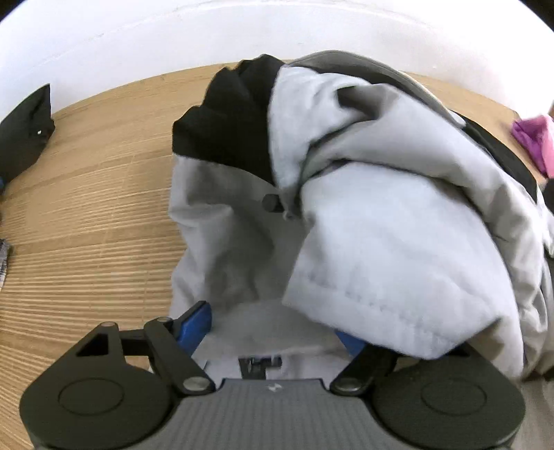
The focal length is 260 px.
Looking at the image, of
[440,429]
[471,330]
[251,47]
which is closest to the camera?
[440,429]

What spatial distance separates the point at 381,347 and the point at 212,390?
0.055m

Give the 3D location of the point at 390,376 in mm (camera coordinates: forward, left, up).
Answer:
(59, -31, -37)

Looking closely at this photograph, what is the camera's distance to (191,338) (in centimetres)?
10.2

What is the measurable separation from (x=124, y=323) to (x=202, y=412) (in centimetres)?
15.7

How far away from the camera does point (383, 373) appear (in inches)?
2.59

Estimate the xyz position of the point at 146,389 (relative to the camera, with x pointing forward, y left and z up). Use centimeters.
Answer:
(5.2, 3.3, -3.7)

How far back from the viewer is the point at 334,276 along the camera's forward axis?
3.12 inches

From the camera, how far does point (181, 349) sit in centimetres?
7.5

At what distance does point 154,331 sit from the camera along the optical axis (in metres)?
0.085

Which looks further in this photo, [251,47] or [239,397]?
[251,47]

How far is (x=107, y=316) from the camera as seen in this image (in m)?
0.168

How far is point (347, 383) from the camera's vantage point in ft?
0.194

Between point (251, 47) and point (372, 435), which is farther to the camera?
point (251, 47)

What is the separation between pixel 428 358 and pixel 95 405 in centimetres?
9.4

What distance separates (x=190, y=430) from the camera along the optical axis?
0.135ft

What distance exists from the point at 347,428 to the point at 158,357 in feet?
0.196
